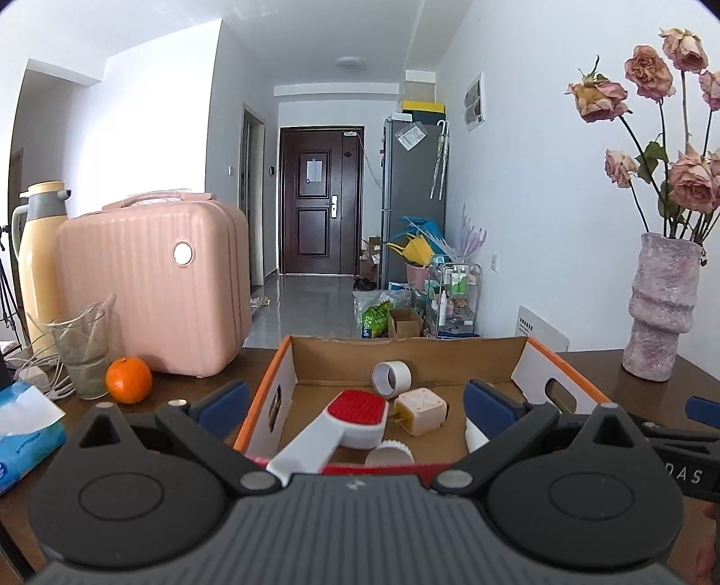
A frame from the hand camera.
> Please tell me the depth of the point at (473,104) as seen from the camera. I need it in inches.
Approx. 74.5 in.
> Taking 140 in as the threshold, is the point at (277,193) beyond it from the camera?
Yes.
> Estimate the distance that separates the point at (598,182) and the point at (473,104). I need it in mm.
Approx. 1430 mm.
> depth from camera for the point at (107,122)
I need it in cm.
Approx. 217.2 cm.
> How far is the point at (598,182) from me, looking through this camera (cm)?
Approx. 81.9 cm.
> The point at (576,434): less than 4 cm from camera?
No.
